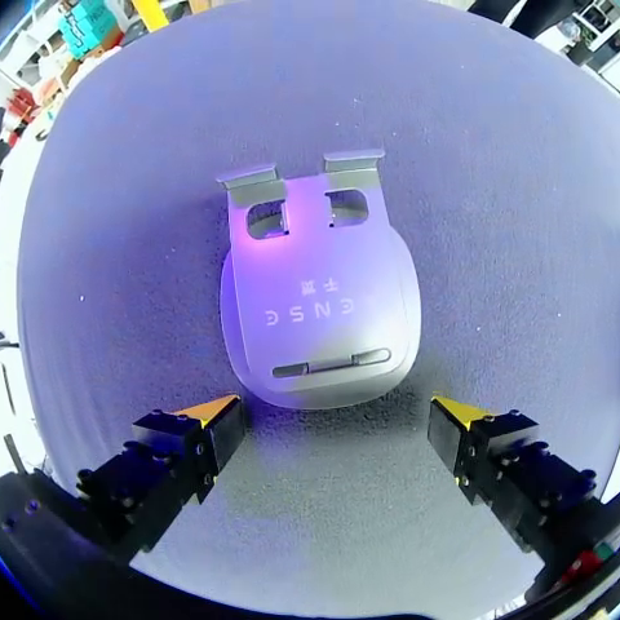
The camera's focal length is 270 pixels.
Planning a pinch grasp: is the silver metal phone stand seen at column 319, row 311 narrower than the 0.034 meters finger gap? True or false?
false
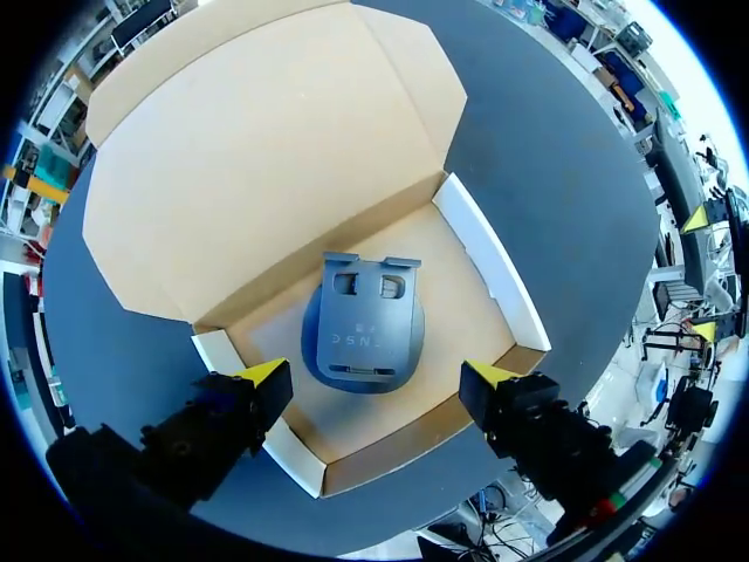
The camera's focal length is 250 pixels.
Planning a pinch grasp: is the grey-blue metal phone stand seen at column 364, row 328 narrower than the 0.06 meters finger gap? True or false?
false
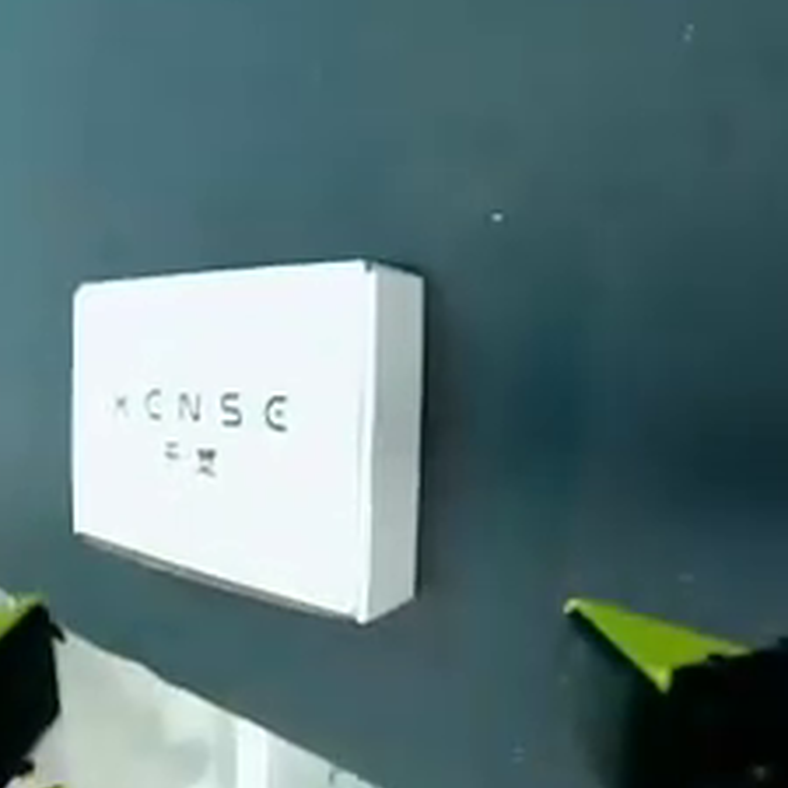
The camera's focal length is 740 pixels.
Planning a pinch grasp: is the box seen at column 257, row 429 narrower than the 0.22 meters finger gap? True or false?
true
